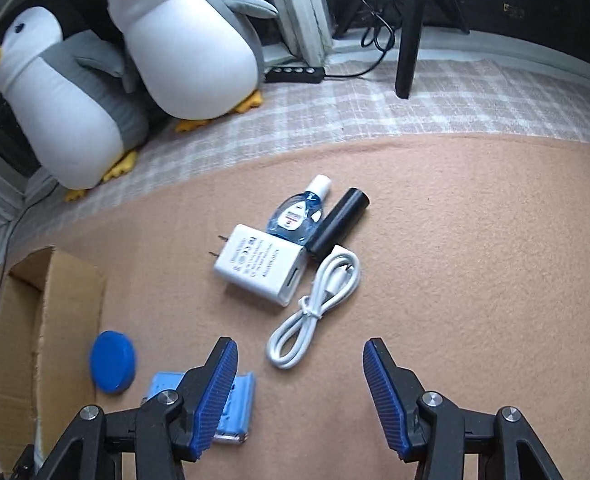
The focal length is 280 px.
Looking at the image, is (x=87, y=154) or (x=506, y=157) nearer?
(x=506, y=157)

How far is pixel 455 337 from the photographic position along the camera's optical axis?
0.133 metres

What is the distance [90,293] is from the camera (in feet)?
0.640

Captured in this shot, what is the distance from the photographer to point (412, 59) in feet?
0.669

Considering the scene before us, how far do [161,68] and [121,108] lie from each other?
0.285 feet

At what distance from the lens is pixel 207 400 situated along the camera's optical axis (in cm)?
7.4

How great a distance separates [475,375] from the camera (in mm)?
120

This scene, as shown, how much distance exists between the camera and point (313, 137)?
0.757ft

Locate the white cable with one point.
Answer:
[316,310]

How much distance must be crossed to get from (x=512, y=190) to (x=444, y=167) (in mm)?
58

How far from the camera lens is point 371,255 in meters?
0.169

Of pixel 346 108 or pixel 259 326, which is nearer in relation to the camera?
pixel 259 326

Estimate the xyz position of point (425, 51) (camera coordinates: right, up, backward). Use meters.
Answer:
(0.160, 0.242, -0.267)

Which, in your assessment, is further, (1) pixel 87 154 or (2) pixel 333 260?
(1) pixel 87 154

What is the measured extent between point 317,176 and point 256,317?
0.103 m

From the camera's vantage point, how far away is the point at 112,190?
28.8 cm

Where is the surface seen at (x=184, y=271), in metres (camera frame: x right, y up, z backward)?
(-0.084, -0.022, -0.200)

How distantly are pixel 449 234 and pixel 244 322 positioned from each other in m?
0.142
